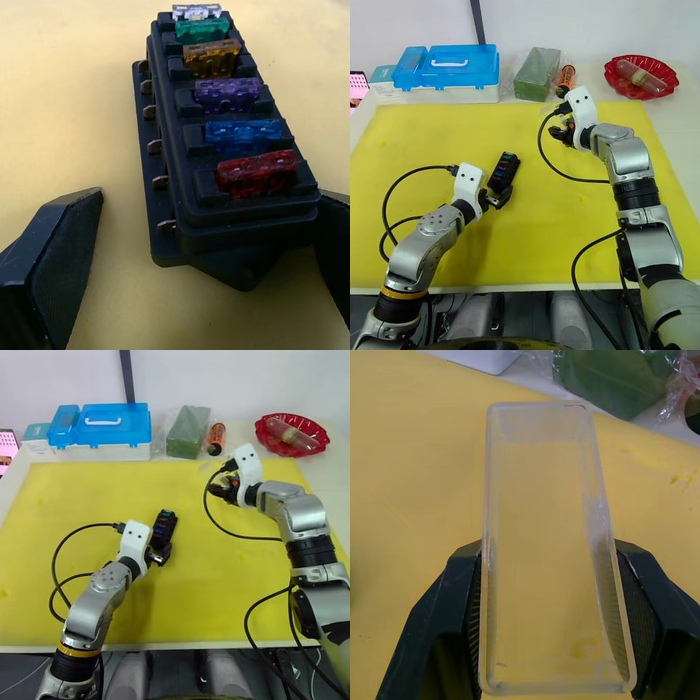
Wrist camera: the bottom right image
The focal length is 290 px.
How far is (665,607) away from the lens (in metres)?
0.064

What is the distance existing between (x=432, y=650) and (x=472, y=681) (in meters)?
0.016

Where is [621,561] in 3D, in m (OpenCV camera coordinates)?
(0.027, 0.010, 0.081)

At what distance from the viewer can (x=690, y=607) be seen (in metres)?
0.065

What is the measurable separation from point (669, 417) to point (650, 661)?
34.9 cm

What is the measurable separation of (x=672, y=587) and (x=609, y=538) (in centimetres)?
2.5

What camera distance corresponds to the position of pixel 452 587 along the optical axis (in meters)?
0.067

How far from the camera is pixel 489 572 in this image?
0.080 meters

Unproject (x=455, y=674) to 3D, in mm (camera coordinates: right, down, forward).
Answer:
(-15, 34, 64)

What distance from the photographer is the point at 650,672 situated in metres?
0.065

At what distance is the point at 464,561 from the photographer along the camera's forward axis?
0.075 m

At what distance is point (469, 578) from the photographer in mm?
70

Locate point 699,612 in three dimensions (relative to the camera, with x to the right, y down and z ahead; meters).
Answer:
(0.039, 0.019, 0.064)

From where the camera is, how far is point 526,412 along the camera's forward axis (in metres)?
0.118

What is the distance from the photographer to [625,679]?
0.068 metres

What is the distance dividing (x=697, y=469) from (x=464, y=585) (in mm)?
199

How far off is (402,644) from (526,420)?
97mm
